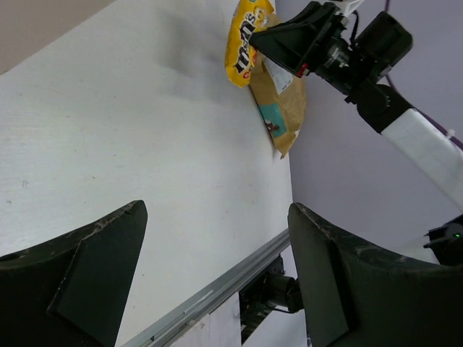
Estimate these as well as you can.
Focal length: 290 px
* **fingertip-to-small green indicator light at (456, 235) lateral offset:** right 0.33 m
